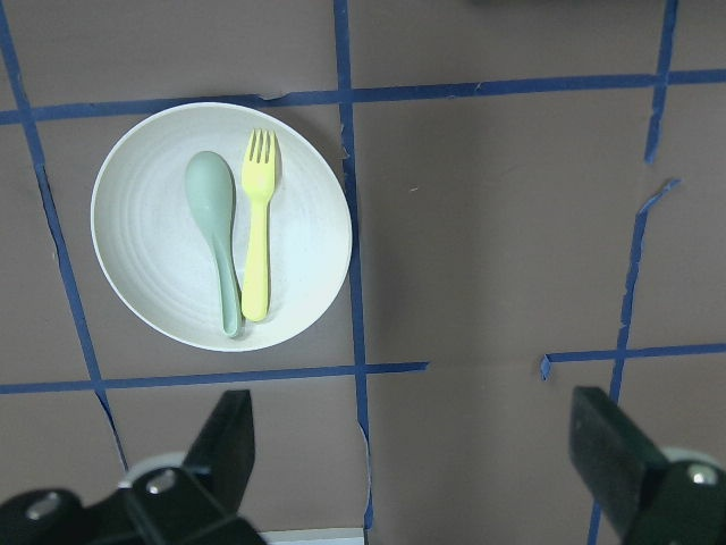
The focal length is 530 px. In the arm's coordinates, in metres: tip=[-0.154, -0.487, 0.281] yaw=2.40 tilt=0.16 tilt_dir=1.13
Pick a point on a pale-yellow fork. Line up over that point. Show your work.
Pale-yellow fork: pixel (256, 244)
Where the gripper would land: (377, 195)
Gap right in the picture ≈ -0.097 m
Gap up in the picture ≈ -0.033 m
Picture right, in the arm's axes = (cos(yaw), sin(yaw)) = (cos(2.40), sin(2.40)) = (-0.737, 0.675)
Picture up, in the arm's axes = (-sin(yaw), cos(yaw)) = (-0.675, -0.737)
Move = gap right × picture right + gap up × picture up = -0.097 × (-0.737, 0.675) + (-0.033) × (-0.675, -0.737) = (0.094, -0.041) m
Target = tip + move = (-0.154, -0.487) + (0.094, -0.041) = (-0.060, -0.528) m
Length of the move = √(0.094² + (-0.041)²) = 0.103 m
Lined up already (within 0.02 m)? 0.103 ≥ 0.02, so no
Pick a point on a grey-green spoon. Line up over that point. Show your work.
Grey-green spoon: pixel (221, 227)
Where the gripper would land: (377, 195)
Gap right in the picture ≈ -0.122 m
Gap up in the picture ≈ -0.017 m
Picture right, in the arm's axes = (cos(yaw), sin(yaw)) = (cos(2.40), sin(2.40)) = (-0.737, 0.675)
Picture up, in the arm's axes = (-sin(yaw), cos(yaw)) = (-0.675, -0.737)
Move = gap right × picture right + gap up × picture up = -0.122 × (-0.737, 0.675) + (-0.017) × (-0.675, -0.737) = (0.101, -0.070) m
Target = tip + move = (-0.154, -0.487) + (0.101, -0.070) = (-0.053, -0.557) m
Length of the move = √(0.101² + (-0.070)²) = 0.123 m
Lined up already (within 0.02 m)? 0.123 ≥ 0.02, so no
